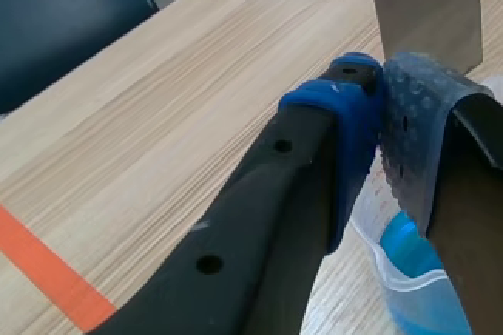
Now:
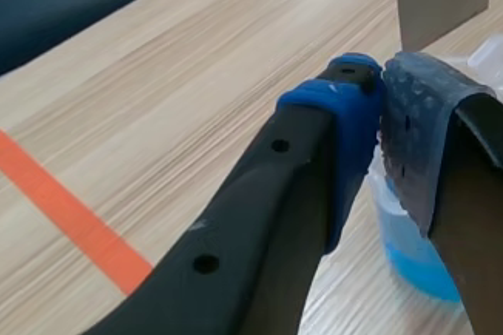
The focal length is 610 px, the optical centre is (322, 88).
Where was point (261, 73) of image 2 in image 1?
[250, 114]
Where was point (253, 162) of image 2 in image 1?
on the gripper
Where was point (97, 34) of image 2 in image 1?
[80, 79]
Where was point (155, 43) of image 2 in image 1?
[139, 87]
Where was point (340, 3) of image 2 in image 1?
[327, 34]
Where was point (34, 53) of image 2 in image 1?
[16, 99]
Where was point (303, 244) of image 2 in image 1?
on the gripper
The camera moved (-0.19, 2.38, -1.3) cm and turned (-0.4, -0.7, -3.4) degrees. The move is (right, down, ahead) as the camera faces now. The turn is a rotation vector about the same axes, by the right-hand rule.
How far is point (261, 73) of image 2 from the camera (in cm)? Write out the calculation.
Match in image 1: (250, 114)
Lens distortion: small
Corrected for the turn = (250, 114) rotated by (0.4, 0.7, 3.4) degrees = (256, 106)
Disparity in y = 106 - 73 = 33 px
Pixels from centre = 106 - 88 = 18 px
Depth = (focal length · move down - pixels from centre · move ahead) / disparity = (610 · 2.38 - 18 · (-1.3)) / 33 = (1451.8 - (-23.4)) / 33 = 1475.2 / 33 = 44.7 cm
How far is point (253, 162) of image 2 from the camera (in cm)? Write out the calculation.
Match in image 1: it moves with the camera, so can't triangulate
Depth by eye ≈ 9.0 cm
